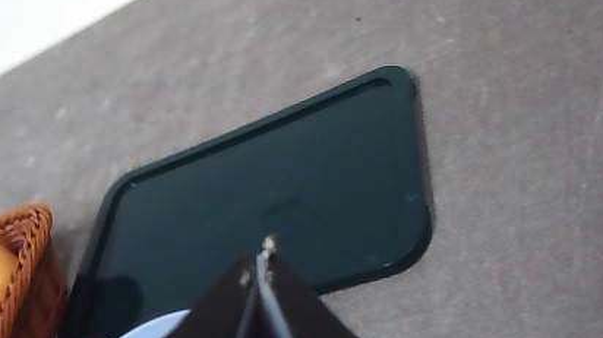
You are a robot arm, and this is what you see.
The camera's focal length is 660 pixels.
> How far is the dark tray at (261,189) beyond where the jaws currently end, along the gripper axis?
That'd be 28.9 centimeters.
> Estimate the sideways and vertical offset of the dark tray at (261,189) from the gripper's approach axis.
It's 0.2 centimeters right and 11.4 centimeters down.
